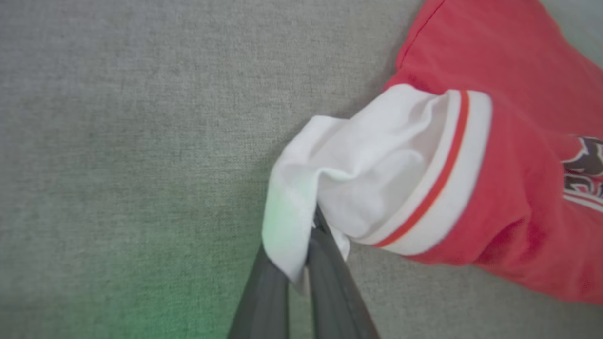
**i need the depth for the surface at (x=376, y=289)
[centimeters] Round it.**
11 centimeters.

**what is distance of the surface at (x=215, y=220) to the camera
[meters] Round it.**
0.10 meters.

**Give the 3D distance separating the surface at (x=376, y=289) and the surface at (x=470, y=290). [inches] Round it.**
2 inches.

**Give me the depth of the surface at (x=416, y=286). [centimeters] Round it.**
12 centimeters.

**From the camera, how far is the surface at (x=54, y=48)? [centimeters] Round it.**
10 centimeters.

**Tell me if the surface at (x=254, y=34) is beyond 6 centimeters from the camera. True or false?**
True.

